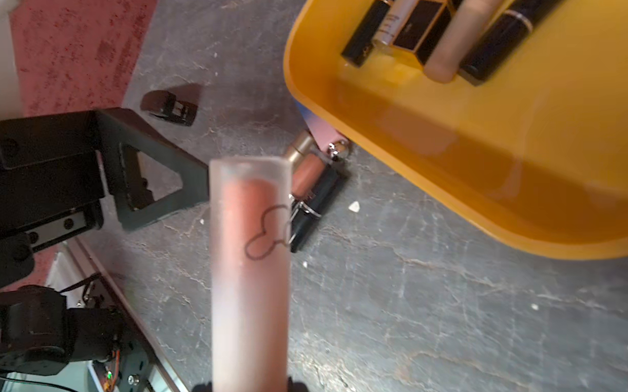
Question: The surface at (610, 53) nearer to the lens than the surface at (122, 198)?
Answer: no

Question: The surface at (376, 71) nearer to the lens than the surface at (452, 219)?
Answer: no

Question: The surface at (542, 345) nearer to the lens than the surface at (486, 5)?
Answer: yes

